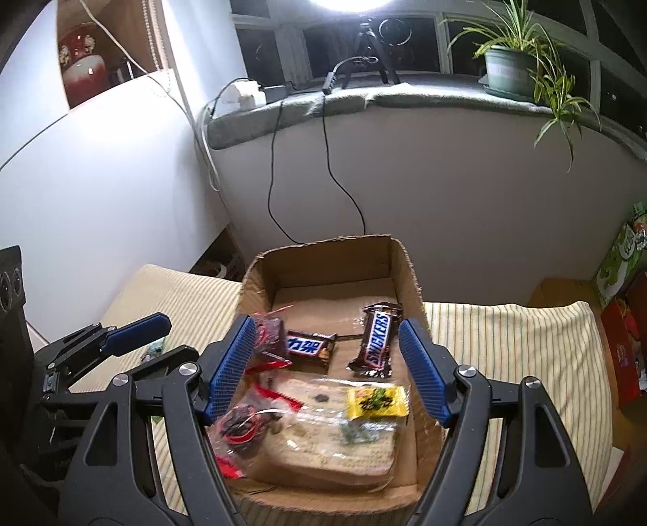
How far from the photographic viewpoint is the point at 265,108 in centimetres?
46.7

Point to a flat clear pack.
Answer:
[323, 436]

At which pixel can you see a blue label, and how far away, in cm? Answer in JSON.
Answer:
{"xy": [309, 345], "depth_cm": 23.5}

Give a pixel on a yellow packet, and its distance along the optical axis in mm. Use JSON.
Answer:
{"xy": [375, 400], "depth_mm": 161}

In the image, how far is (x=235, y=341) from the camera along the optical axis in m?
0.092

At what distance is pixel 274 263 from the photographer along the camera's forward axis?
0.988 ft

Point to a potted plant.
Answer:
(509, 68)

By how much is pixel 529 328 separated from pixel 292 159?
0.532 m

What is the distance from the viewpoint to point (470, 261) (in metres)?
0.556

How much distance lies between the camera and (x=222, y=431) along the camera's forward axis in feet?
0.421

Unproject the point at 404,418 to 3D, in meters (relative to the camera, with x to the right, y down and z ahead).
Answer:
(0.061, 0.123, 0.153)

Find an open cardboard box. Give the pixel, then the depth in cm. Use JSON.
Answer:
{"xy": [323, 247], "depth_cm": 28.6}

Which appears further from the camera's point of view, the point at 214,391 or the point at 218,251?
the point at 218,251

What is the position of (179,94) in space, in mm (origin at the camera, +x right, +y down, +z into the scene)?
(-381, -420, 467)

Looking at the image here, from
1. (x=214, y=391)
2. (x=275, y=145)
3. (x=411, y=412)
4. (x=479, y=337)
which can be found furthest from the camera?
(x=275, y=145)

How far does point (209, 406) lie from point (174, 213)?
61.6cm

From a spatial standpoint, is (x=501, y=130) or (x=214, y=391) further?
(x=501, y=130)

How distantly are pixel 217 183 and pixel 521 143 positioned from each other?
2.437 ft

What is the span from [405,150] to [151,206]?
0.576 metres

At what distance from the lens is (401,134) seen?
41.8 cm

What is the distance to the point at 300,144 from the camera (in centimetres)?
49.3

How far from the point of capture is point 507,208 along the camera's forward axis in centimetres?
42.9
